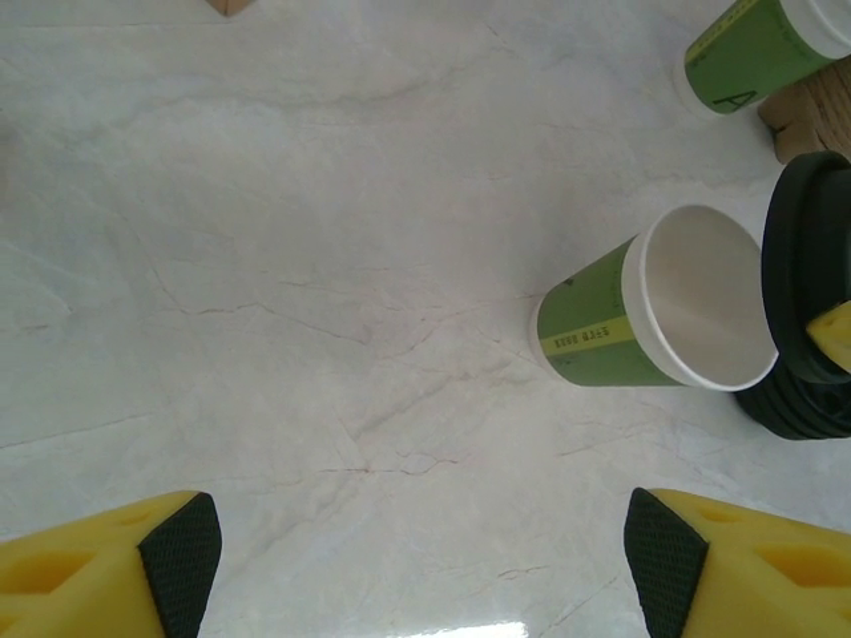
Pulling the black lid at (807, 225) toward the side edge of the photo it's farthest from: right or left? left
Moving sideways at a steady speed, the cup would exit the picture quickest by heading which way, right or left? right
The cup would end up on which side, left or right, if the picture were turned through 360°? right
